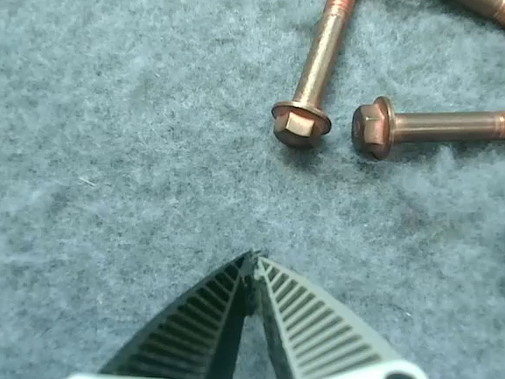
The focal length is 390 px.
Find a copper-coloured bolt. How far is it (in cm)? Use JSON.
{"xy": [301, 122], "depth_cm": 12.6}
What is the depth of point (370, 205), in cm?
13.7
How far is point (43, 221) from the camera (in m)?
0.138
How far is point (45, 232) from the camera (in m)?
0.138
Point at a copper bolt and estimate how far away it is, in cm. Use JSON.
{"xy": [378, 127], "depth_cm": 12.6}
